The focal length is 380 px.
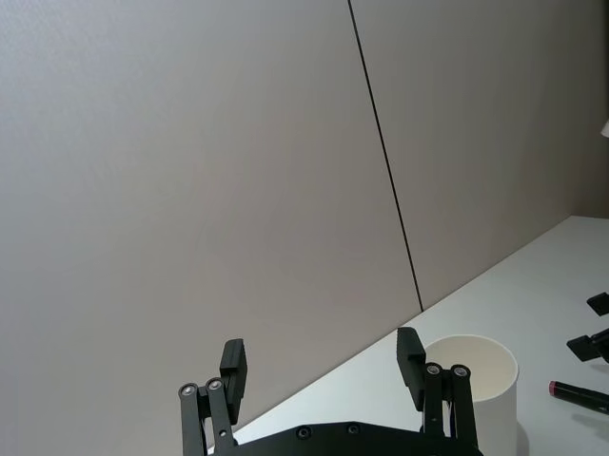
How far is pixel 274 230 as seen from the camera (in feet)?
1.590

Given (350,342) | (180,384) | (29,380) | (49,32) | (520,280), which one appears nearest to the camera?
(49,32)

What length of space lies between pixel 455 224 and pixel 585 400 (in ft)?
1.032

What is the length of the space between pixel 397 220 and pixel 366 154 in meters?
0.117

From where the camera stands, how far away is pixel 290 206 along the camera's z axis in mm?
491

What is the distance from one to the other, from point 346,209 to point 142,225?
268mm

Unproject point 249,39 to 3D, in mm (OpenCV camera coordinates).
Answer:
(-66, -215, 436)

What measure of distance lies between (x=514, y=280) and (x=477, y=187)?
17.1 centimetres

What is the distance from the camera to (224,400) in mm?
154

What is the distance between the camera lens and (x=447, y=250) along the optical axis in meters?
0.639

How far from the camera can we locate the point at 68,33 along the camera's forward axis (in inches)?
13.94

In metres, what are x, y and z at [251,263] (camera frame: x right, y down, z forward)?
(-0.069, 0.052, 0.476)

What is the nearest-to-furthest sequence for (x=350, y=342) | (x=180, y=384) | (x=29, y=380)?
(x=29, y=380)
(x=180, y=384)
(x=350, y=342)

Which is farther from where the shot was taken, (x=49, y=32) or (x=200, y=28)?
(x=200, y=28)

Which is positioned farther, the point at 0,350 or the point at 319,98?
the point at 319,98

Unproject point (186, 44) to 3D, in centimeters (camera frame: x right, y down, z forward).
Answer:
(-13.0, -19.5, 40.5)

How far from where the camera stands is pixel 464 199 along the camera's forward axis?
0.640 metres

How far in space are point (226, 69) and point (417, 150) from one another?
1.007 ft

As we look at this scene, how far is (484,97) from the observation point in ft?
2.050

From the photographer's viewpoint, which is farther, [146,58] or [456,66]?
[456,66]

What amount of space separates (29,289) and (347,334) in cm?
40.2

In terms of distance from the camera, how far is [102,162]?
38.2 cm

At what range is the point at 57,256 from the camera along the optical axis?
1.229 ft
